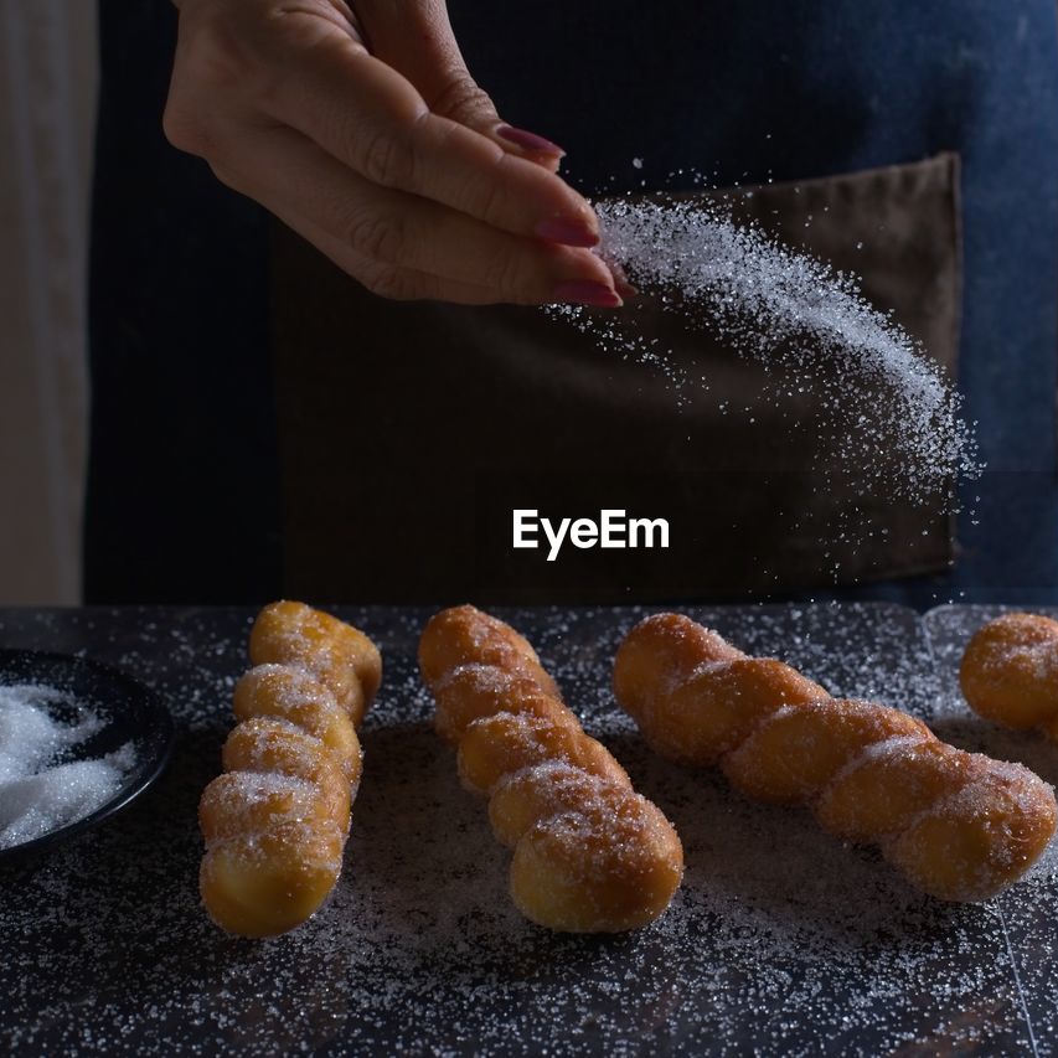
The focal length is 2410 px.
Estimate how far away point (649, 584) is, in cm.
93.1
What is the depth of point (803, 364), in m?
0.850
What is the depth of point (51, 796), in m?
0.716
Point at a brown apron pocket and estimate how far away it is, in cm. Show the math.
Pixel: (600, 426)
Edge pixels: (282, 479), (953, 373)
Span in the image = sqrt((953 - 282)**2 + (479 - 373)**2) = 679 px
Real span ~ 25.5 cm
Distance from the camera = focal length * real span / span in the image = 2410 * 25.5 / 679 = 90.5 cm
